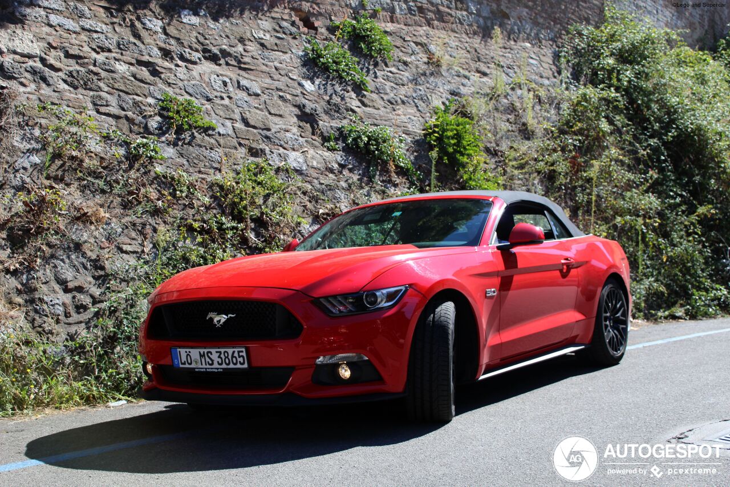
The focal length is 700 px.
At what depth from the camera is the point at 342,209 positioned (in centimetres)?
942

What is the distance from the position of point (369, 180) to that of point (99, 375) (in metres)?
5.13

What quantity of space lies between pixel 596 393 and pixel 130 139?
564 centimetres

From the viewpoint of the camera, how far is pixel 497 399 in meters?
5.18

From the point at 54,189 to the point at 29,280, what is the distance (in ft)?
3.47

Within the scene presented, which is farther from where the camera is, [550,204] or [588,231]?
[588,231]

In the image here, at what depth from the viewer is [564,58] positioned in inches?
615

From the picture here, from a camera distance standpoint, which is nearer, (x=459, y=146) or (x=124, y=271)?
(x=124, y=271)

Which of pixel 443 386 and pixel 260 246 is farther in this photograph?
pixel 260 246

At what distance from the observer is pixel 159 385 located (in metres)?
4.41

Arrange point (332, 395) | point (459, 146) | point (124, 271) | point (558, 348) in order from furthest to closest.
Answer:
point (459, 146) → point (124, 271) → point (558, 348) → point (332, 395)

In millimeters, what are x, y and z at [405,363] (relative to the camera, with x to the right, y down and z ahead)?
(234, 688, 4051)

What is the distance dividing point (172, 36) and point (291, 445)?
6.94m

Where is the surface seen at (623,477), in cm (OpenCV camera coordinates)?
(124, 112, 339)

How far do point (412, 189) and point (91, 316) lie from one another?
17.6 feet

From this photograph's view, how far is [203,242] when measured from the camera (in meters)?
7.71

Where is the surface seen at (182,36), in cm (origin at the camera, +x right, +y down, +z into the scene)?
(-247, -280, 954)

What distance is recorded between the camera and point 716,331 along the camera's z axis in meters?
8.97

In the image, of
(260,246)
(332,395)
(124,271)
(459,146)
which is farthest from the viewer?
(459,146)

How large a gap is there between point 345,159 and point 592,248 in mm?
4531

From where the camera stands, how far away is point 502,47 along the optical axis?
14.6 meters

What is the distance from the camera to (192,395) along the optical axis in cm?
414

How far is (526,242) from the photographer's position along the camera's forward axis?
16.6 feet
